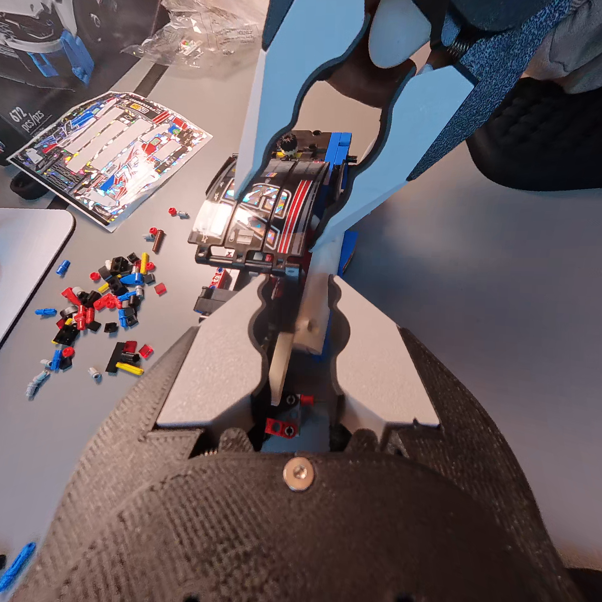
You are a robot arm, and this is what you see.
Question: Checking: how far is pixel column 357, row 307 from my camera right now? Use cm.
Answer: 10.5

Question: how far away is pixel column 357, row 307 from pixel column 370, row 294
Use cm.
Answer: 9.5

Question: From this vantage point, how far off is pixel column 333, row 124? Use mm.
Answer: 280

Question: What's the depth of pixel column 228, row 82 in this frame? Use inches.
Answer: 13.7

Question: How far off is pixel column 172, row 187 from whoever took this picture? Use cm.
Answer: 27.9

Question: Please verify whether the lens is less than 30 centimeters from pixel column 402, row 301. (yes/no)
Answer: Yes.

